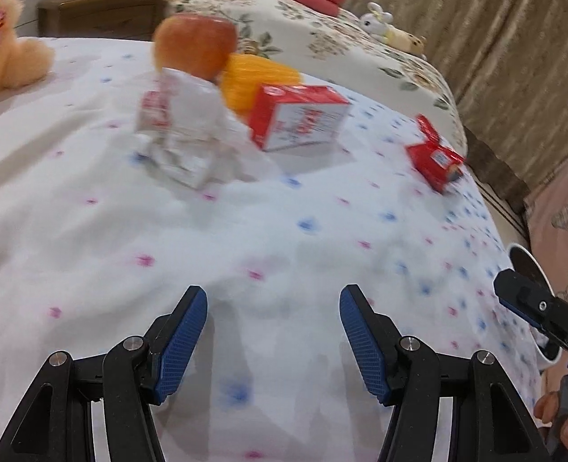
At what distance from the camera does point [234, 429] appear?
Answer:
3.7 in
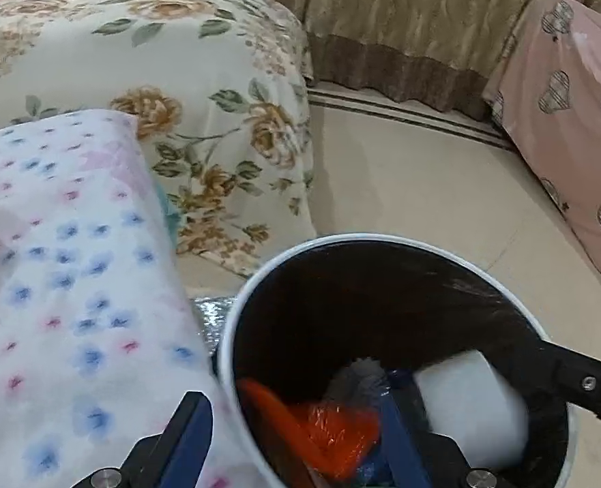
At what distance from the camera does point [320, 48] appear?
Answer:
70.4 in
